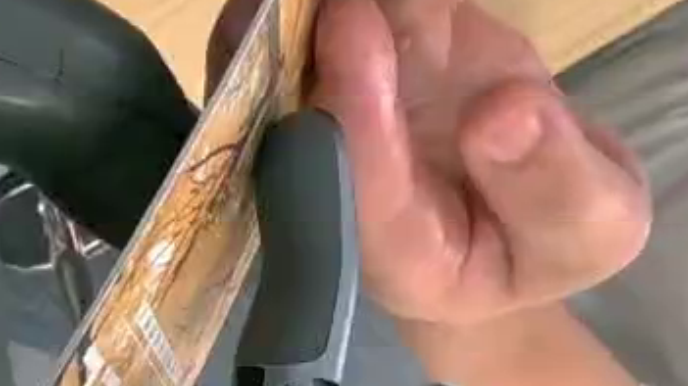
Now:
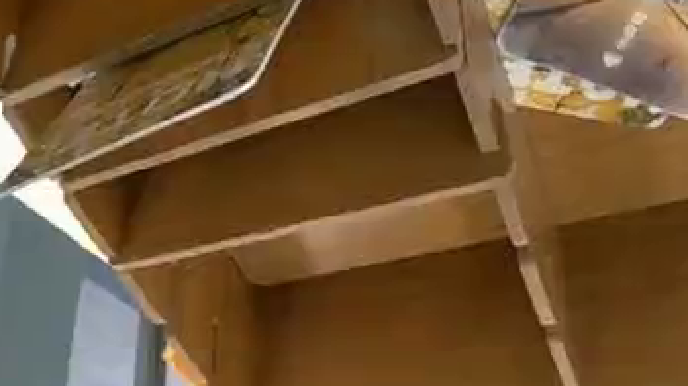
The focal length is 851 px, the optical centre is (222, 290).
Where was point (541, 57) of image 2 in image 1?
out of view
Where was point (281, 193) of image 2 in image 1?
out of view
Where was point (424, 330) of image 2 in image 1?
out of view
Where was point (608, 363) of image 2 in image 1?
out of view
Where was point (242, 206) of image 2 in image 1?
out of view
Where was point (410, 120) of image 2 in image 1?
out of view
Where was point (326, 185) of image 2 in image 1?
out of view
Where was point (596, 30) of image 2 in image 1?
out of view
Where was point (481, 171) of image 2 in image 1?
out of view
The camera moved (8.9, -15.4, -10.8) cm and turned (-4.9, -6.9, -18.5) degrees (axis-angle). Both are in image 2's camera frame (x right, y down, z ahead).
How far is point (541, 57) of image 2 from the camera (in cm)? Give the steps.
Same point in image 1: out of view, so can't triangulate
Estimated depth ≈ 19.6 cm
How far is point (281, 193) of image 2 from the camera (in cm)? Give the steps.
Same point in image 1: out of view, so can't triangulate
Estimated depth ≈ 19.5 cm
